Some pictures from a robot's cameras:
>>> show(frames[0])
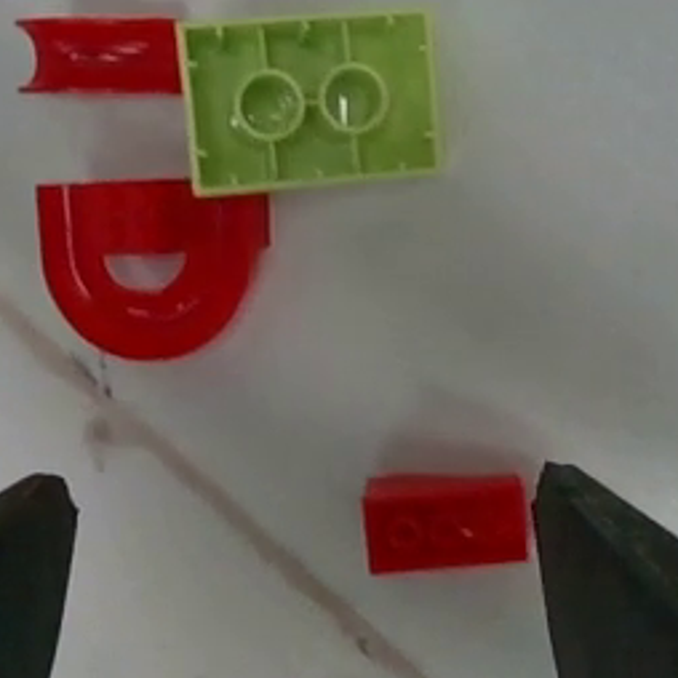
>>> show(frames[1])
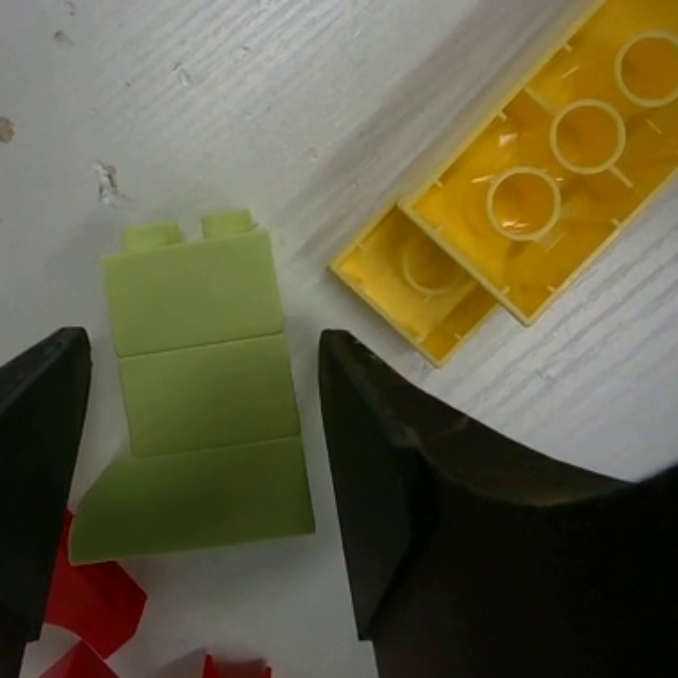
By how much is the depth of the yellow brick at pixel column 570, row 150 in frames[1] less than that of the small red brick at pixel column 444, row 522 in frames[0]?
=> 8.4 cm
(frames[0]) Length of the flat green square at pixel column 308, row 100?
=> Around 4.6 cm
